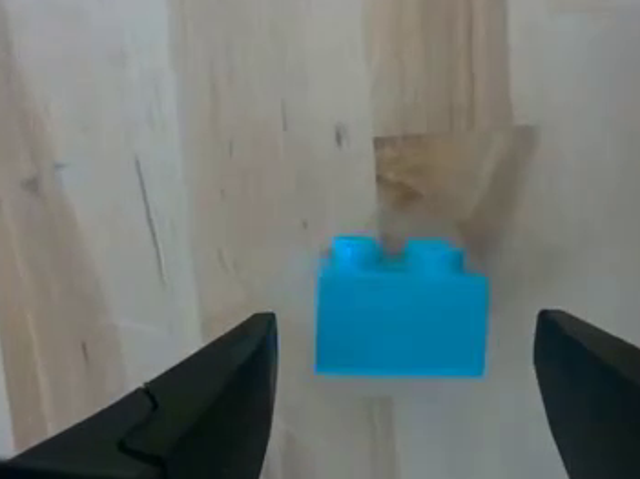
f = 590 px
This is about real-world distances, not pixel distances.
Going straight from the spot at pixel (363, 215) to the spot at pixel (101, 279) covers 0.064 meters.
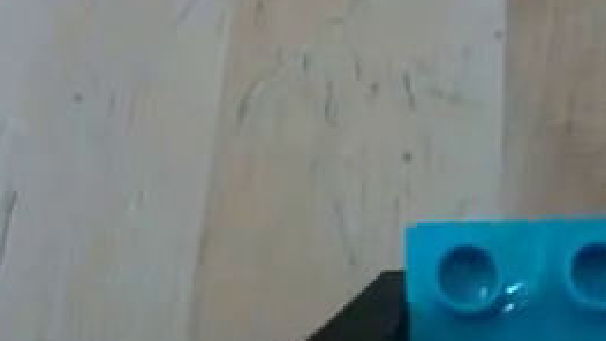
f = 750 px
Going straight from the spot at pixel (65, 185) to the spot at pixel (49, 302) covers 0.018 meters.
